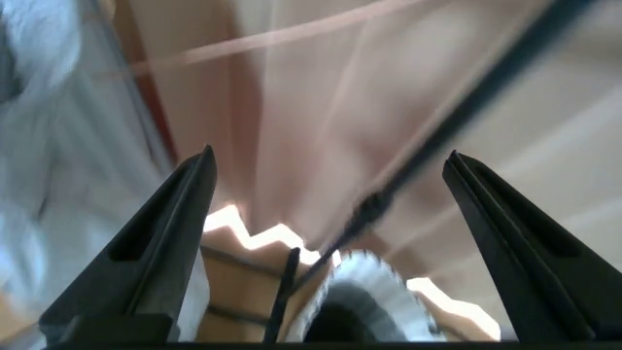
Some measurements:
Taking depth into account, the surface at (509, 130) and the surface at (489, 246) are 41.6 centimeters apart.
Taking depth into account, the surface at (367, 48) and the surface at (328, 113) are 13.4 centimeters apart.
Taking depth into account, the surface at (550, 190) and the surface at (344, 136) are 40.1 centimeters apart.
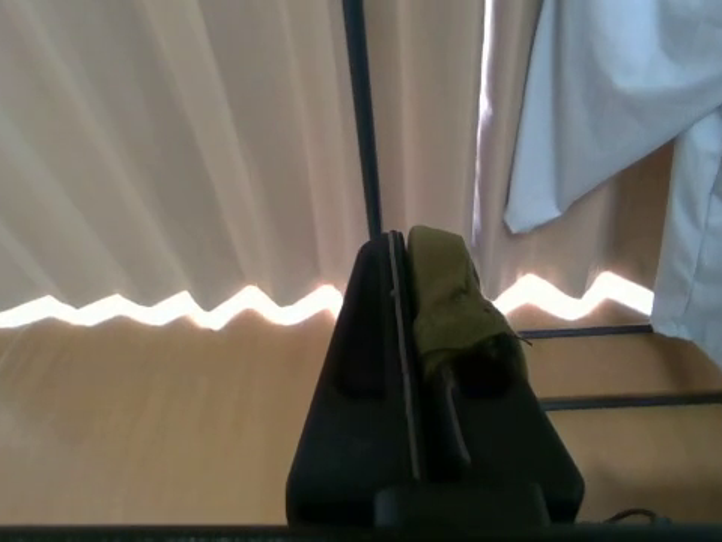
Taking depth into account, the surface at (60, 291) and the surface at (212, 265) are 37.5 centimeters apart.
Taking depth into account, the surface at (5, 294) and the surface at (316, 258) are 74.1 centimeters apart.
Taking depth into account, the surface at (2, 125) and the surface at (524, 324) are 102.4 centimeters apart.
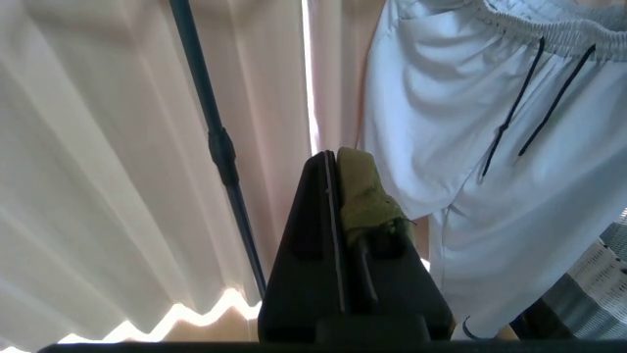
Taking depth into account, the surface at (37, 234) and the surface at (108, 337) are 55.5 centimeters apart.
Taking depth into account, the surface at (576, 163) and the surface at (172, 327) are 117.9 centimeters apart.
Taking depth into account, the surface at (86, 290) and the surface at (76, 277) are 7.3 centimeters apart.
